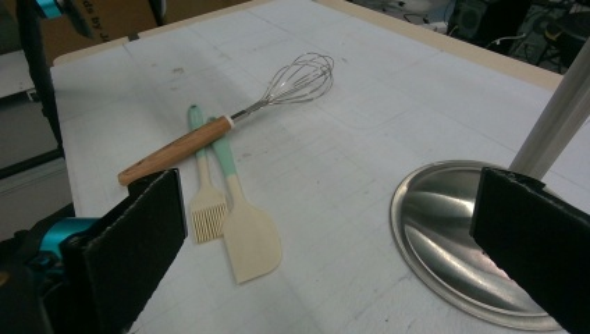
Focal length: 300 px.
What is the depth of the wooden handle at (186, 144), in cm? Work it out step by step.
Actual size ≈ 12.2 cm
Opposite edges: (120, 183), (229, 120)
Size in pixels = √((229 - 120)² + (183 - 120)²) = 126 px
Distance from the camera = focal length · actual size / size in pixels = 300 · 12.2 / 126 = 29.0 cm
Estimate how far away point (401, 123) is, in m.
0.334
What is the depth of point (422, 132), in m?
0.321
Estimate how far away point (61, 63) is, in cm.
52.7
